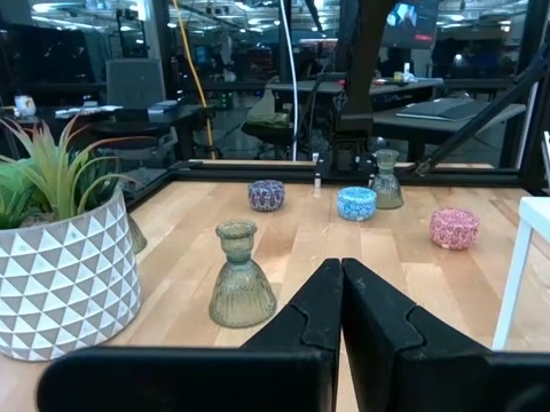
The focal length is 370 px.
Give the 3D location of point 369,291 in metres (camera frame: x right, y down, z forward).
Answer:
(0.021, 0.019, 0.080)

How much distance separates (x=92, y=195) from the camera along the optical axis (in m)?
0.34

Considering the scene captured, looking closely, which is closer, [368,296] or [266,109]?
[368,296]

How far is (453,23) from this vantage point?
3.20m

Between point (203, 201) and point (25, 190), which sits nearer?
point (25, 190)

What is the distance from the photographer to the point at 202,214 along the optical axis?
0.64m

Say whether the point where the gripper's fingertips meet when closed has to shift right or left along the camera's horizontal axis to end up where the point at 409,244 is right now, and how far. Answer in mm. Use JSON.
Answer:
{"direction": "right", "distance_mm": 172}

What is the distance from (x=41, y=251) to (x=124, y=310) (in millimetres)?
100

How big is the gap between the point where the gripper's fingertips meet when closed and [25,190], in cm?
30.4

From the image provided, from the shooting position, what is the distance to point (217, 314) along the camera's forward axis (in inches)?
14.67

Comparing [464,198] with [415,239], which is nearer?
[415,239]

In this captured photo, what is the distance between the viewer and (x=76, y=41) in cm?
319.7

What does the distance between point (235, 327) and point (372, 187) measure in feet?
1.28

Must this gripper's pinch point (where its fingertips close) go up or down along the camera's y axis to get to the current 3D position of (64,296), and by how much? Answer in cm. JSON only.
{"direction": "down", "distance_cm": 5.5}

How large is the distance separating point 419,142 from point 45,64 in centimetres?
318.9

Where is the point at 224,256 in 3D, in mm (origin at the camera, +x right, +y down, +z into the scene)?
(-66, 68, 498)

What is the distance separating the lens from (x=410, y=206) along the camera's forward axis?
2.089 ft

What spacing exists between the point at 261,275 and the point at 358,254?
0.558ft

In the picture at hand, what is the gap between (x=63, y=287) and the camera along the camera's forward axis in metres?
0.32

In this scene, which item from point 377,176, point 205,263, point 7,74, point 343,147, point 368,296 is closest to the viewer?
point 368,296

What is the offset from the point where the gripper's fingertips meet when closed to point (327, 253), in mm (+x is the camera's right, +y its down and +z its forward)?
(52, 44, 388)

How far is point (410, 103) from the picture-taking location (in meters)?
1.43

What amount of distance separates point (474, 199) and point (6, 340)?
0.69 m

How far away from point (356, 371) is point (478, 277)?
0.41 meters

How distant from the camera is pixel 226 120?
11.474ft

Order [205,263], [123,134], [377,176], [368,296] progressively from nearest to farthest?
[368,296] → [205,263] → [377,176] → [123,134]

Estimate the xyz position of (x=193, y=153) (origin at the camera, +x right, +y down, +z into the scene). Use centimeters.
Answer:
(-53.3, -34.3, 249.4)
